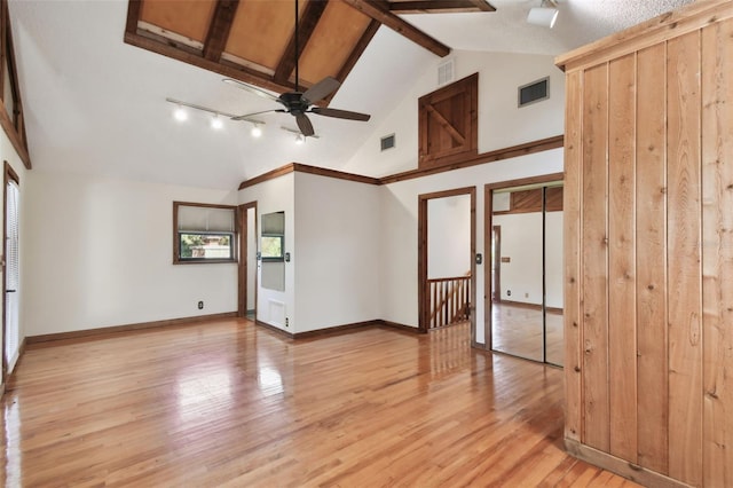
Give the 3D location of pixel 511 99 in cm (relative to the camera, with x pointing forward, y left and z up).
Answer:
(460, -187, 187)

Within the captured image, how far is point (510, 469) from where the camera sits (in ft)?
7.15

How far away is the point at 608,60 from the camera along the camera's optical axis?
2.19 meters

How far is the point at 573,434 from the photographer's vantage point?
233 cm

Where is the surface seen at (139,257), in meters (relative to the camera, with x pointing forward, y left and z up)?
(5.82, 3.70, -0.21)

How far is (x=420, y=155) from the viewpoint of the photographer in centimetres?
570

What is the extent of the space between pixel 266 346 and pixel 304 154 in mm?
3490

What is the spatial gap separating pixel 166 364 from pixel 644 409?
442 centimetres

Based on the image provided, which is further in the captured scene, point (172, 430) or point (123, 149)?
point (123, 149)

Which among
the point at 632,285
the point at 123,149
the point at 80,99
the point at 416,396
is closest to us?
the point at 632,285

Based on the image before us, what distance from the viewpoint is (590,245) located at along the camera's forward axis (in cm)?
227

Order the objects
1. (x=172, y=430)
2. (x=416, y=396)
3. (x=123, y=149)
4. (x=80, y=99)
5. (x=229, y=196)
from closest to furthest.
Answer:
(x=172, y=430), (x=416, y=396), (x=80, y=99), (x=123, y=149), (x=229, y=196)

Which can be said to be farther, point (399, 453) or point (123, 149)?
point (123, 149)

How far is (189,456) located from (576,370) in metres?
2.57

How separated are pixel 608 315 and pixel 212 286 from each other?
20.2 ft

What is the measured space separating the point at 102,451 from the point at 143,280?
4.06 metres

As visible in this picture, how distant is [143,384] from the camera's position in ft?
11.5

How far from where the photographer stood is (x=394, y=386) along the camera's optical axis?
3.46m

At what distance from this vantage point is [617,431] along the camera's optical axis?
214cm

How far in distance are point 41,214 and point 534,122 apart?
22.2 feet

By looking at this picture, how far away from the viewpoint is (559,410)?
296 centimetres

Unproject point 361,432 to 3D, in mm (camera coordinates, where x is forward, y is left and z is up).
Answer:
(2605, 38, -1375)

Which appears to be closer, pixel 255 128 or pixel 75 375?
pixel 75 375
